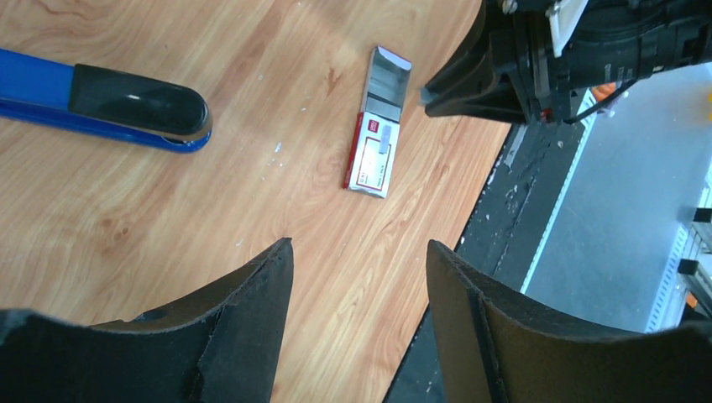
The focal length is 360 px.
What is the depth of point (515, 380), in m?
0.064
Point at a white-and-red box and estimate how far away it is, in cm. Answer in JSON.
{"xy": [377, 133], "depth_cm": 31.6}
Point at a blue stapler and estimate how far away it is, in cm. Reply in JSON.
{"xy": [90, 100], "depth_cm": 18.1}
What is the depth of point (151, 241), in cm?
24.5
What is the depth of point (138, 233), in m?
0.241
